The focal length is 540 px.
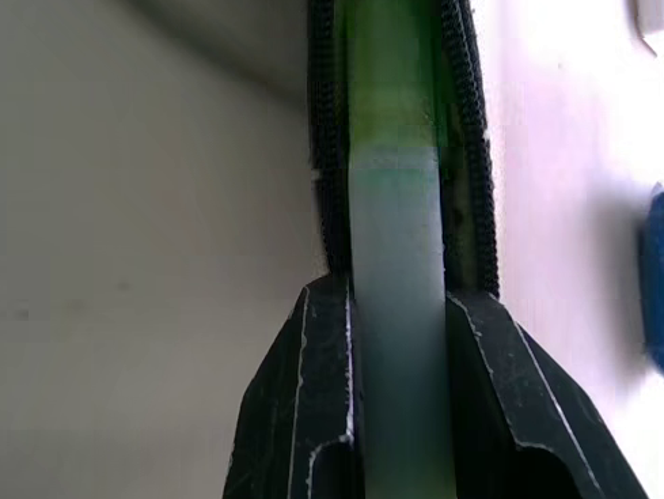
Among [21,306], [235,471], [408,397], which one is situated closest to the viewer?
[235,471]

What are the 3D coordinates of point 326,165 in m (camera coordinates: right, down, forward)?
(-0.001, -0.015, 0.092)

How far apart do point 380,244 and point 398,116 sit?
0.02 metres

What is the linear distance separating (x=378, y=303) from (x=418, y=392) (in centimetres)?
1.4

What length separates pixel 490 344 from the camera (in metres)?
0.07

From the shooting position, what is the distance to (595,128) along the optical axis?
13.66 inches

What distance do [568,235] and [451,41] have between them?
0.778 feet

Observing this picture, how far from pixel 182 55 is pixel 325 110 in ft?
0.18

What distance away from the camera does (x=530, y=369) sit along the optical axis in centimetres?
6.6

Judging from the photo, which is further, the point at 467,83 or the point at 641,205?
the point at 641,205

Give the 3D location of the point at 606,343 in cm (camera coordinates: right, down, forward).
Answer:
(16.6, 5.7, 31.9)

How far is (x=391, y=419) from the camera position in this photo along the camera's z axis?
79 mm

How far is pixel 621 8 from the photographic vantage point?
42.0 centimetres

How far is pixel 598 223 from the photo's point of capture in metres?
0.33

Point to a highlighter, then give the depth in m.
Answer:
(395, 248), 0.084 m

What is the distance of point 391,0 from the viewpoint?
0.310 feet

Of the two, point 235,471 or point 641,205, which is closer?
point 235,471

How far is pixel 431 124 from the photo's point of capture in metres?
0.09
